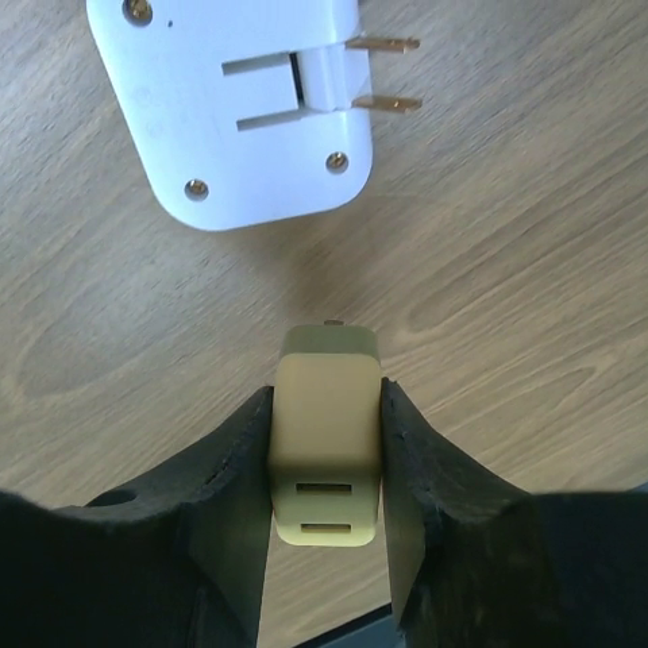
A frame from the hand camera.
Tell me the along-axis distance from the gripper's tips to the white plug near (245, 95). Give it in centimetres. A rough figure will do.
4 centimetres
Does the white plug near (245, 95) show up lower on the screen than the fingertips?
no
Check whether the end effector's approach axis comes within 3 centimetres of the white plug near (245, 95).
no
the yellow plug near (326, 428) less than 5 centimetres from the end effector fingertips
yes
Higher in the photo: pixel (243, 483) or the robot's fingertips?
the robot's fingertips
